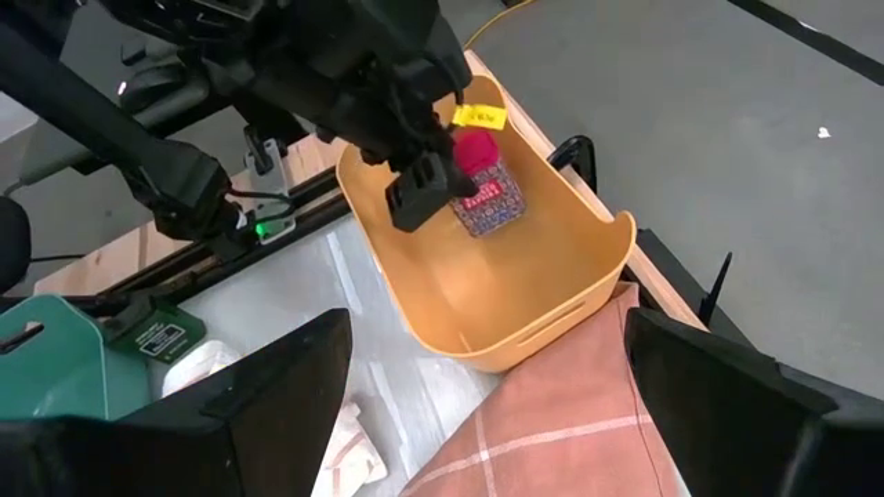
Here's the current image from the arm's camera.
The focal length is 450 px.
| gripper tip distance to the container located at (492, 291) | 0.353 metres |
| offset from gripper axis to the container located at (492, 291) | right: 0.033 metres, down: 0.147 metres |
